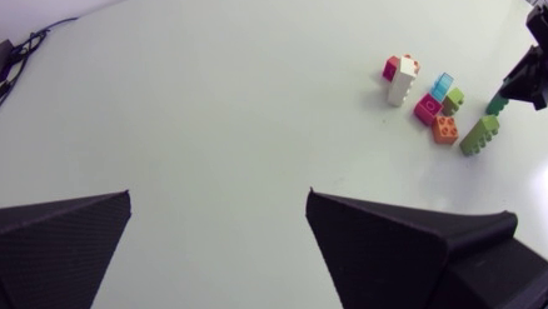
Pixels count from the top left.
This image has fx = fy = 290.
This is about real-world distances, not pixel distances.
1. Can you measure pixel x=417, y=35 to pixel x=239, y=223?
44.3 centimeters
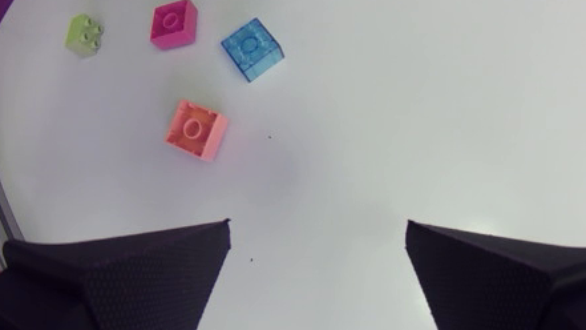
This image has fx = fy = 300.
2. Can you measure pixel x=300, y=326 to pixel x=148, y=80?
21.9 centimeters
